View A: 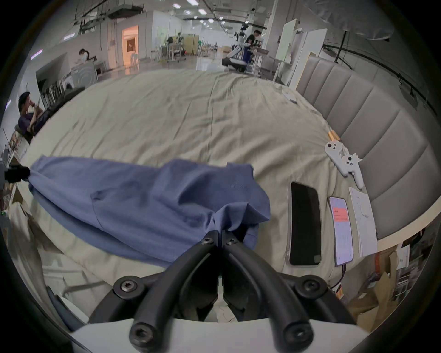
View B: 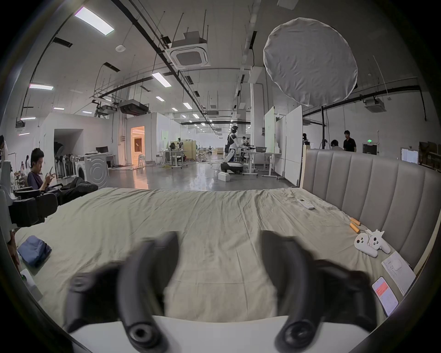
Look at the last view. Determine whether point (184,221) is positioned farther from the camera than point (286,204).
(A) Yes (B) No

(B) No

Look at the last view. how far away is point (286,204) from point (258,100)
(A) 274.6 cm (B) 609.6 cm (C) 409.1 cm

(B) 609.6 cm

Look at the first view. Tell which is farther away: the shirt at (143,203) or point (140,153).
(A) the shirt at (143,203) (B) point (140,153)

(B) point (140,153)

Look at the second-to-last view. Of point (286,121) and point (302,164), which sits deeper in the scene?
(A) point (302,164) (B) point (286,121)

(B) point (286,121)

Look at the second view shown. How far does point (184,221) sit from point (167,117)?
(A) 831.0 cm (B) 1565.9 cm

(A) 831.0 cm

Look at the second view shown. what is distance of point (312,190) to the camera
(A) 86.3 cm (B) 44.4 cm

(A) 86.3 cm

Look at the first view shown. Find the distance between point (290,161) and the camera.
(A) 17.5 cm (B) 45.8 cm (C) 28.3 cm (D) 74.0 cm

(C) 28.3 cm

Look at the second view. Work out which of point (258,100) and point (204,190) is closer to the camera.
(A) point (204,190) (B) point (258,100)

(A) point (204,190)

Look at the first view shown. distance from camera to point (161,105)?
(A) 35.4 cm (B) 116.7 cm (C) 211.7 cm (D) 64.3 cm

(A) 35.4 cm

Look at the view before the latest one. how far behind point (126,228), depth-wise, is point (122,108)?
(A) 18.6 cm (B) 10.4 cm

(A) 18.6 cm

